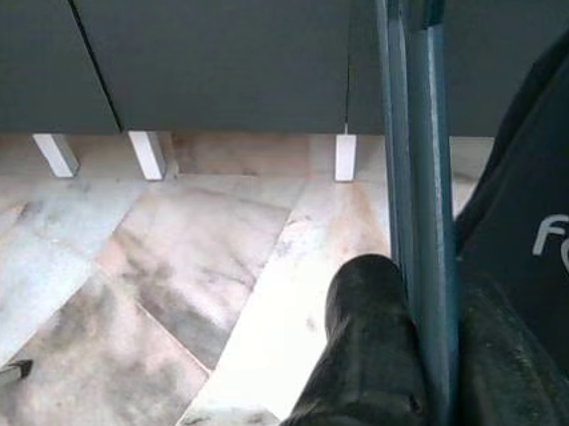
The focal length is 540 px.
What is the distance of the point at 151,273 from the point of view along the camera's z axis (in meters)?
1.014

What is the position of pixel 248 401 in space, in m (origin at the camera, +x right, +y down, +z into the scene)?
(-0.057, 0.301, 0.845)

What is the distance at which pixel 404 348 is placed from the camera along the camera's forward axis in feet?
0.215

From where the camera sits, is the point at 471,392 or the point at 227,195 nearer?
the point at 471,392

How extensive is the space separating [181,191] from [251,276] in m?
0.268

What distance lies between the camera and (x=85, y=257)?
3.434 feet

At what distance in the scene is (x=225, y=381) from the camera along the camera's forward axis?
2.851 feet

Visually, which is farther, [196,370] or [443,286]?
[196,370]

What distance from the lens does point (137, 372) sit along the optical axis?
35.04 inches

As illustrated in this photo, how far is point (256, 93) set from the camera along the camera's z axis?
2.794 feet

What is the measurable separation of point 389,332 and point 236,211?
1039mm

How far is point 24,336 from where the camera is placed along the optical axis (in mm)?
946

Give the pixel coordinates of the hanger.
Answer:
(419, 121)

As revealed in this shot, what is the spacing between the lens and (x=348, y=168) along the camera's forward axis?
1108 millimetres

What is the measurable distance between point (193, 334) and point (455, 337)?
0.903 m

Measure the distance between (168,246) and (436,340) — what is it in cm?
101.9

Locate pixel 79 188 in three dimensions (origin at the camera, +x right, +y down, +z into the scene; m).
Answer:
(-0.430, -0.049, 1.164)
